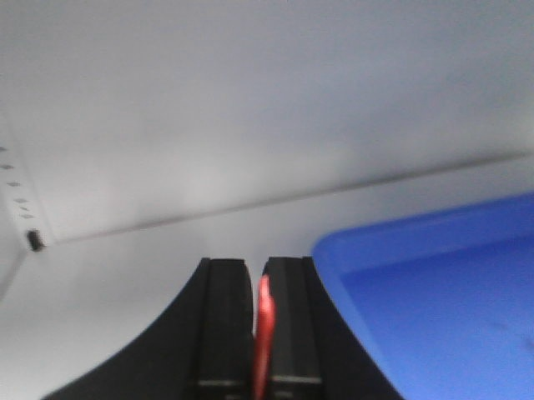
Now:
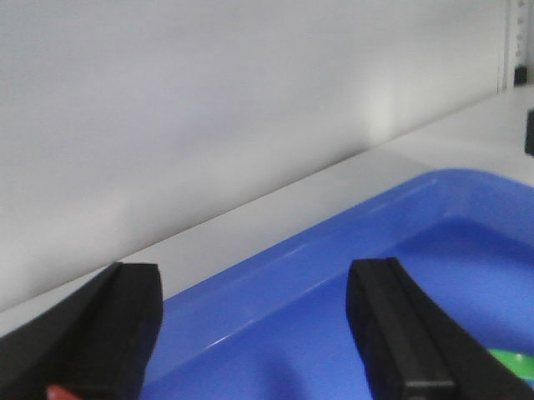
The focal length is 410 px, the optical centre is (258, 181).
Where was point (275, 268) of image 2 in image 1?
[477, 219]
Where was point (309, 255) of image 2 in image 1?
[503, 216]
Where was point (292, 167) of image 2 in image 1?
[472, 152]
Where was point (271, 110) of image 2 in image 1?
[471, 103]
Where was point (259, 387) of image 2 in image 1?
[466, 287]
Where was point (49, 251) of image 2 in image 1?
[289, 176]
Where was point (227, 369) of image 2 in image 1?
[439, 273]
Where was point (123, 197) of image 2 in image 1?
[345, 149]
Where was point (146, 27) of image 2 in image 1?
[402, 27]
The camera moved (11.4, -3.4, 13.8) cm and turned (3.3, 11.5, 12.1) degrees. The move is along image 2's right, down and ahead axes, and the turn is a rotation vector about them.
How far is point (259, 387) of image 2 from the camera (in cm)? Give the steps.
Same point in image 1: (466, 287)
Lens distortion: small
With the camera's turn undone = (466, 287) rotated by (-3.3, -11.5, -12.1) degrees = (392, 268)
Shift in x = 392 − 259 = 133 px
Pixels from centre = 392 − 258 = 134 px
Depth = (focal length × move right − pixels from centre × move ahead) / shift = (410 × 11.4 − 134 × 13.8) / 133 = (4674 − 1849.2) / 133 = 2824.8 / 133 = 21.2 cm
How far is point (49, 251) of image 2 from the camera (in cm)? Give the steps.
Same point in image 1: (289, 176)
Lens distortion: small
With the camera's turn undone = (289, 176) rotated by (-3.3, -11.5, -12.1) degrees = (208, 202)
Shift in x = 208 − 49 = 159 px
Pixels from centre = 208 − 258 = -50 px
Depth = (focal length × move right − pixels from centre × move ahead) / shift = (410 × 11.4 − (-50) × 13.8) / 159 = (4674 − (-690)) / 159 = 5364 / 159 = 33.7 cm
